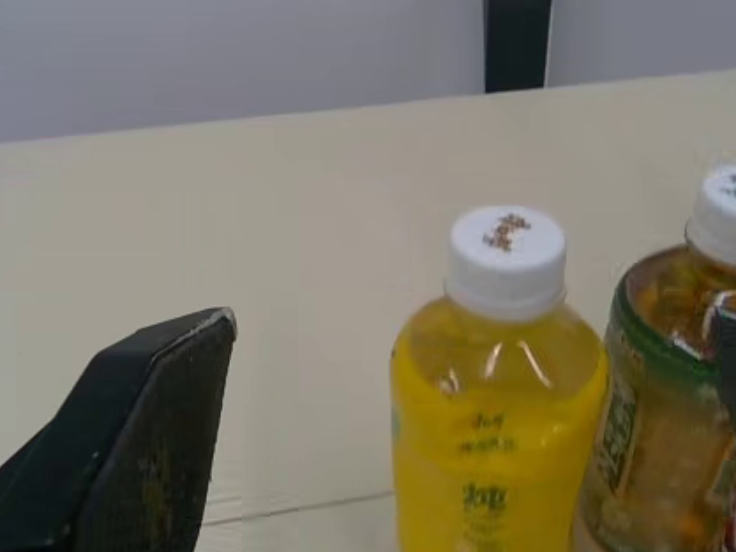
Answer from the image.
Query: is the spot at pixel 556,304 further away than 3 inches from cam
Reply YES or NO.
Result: YES.
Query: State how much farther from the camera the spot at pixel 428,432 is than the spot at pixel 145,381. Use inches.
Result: The camera's distance to the spot at pixel 428,432 is greater than its distance to the spot at pixel 145,381 by 4.7 inches.
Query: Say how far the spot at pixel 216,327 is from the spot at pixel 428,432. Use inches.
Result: Going straight from the spot at pixel 216,327 to the spot at pixel 428,432 covers 4.4 inches.
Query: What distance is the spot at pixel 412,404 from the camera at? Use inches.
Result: In camera coordinates, the spot at pixel 412,404 has a depth of 7.7 inches.
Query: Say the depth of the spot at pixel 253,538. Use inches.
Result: The spot at pixel 253,538 sits 11.2 inches from the camera.
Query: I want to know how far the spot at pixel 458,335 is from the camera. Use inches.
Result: The photo places the spot at pixel 458,335 at a depth of 7.5 inches.
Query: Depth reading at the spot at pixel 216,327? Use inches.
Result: The distance from the camera to the spot at pixel 216,327 comes out to 3.7 inches.
